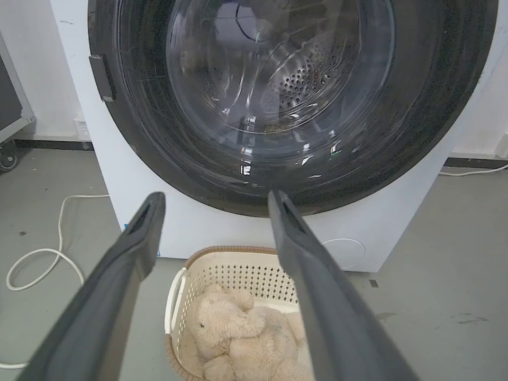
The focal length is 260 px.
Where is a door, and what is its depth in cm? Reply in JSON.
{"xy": [443, 106], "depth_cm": 31.7}
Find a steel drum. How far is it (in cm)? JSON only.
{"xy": [305, 84], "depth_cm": 40.2}
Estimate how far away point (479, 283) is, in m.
0.608
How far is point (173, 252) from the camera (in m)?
0.628
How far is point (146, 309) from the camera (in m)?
0.573
